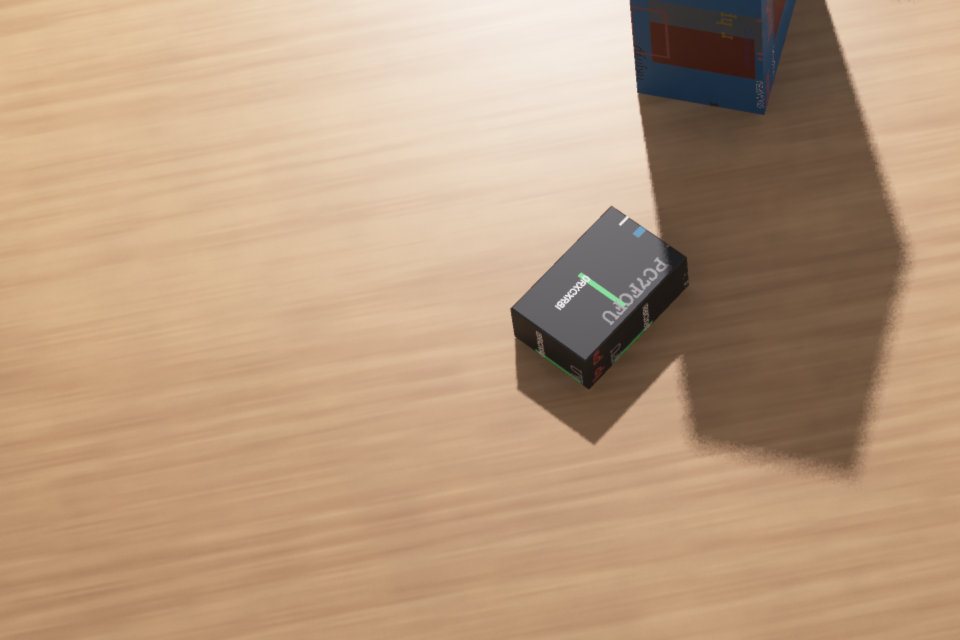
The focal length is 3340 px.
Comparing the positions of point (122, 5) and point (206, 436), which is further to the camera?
point (122, 5)

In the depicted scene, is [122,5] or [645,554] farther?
[122,5]

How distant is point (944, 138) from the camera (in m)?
1.595

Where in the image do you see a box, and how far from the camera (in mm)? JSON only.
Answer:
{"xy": [600, 297], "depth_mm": 1536}

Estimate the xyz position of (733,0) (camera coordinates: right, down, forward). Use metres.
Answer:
(0.116, -0.147, 1.536)

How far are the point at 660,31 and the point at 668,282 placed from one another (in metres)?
0.122

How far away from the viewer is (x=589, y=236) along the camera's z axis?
1.553 meters

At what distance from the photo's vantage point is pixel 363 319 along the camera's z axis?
1573 mm

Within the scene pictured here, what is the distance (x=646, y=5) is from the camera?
5.113ft

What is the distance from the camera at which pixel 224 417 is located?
1.552 m

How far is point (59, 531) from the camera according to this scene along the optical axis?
1529 mm

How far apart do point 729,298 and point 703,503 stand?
108mm

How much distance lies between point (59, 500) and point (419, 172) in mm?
237

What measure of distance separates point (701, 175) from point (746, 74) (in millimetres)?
53

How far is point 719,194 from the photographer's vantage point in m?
1.591

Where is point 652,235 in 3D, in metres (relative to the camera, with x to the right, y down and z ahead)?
(0.080, -0.039, 1.551)

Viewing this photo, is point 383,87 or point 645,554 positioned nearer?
point 645,554

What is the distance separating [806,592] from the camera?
148.0cm
